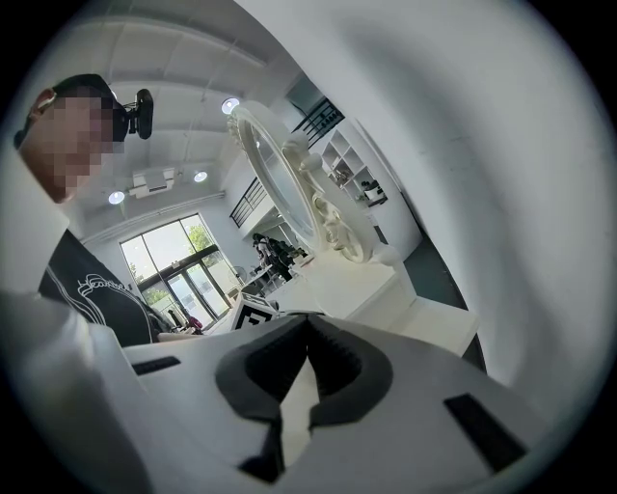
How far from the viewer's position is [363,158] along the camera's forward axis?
5.655ft

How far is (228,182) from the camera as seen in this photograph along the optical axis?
216.08 inches

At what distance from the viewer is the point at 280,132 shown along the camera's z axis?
0.29 m

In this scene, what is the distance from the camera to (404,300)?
0.24m

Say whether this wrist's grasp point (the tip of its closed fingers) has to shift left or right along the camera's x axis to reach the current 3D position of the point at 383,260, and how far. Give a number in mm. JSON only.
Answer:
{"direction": "right", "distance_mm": 139}

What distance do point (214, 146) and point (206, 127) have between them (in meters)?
0.89

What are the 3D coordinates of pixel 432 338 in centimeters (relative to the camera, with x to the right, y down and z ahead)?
(19.1, 14.4, 16.1)

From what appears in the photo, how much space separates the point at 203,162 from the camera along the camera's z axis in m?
4.51

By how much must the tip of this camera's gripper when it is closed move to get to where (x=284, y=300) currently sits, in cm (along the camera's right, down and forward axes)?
(-11.5, 23.6, 61.5)

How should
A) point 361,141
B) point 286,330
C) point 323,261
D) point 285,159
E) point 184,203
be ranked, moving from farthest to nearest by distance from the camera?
point 184,203, point 361,141, point 323,261, point 285,159, point 286,330

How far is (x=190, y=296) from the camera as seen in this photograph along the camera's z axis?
422.0 centimetres

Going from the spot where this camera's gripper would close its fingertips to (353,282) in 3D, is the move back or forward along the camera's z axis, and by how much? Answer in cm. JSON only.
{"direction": "forward", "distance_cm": 18.9}

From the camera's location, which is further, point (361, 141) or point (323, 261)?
point (361, 141)

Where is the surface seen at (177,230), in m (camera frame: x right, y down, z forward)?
(-5.074, -0.566, 4.539)

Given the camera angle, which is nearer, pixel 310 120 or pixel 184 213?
pixel 310 120

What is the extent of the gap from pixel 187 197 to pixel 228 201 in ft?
5.83

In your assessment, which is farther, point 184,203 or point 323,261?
point 184,203

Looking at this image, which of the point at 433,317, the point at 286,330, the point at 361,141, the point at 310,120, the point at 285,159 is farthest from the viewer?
the point at 310,120

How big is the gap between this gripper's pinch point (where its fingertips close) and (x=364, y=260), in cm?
21.9

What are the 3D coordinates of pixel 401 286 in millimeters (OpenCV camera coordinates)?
(171, 76, 237)

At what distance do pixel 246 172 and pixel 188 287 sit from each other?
15.469ft

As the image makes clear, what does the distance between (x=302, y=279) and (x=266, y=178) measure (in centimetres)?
62.3

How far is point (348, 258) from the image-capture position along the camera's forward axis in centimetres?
35.4

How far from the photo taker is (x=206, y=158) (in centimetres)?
445.6

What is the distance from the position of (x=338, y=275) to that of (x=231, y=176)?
257.54 inches

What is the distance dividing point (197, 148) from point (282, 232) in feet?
14.91

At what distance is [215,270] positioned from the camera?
5142mm
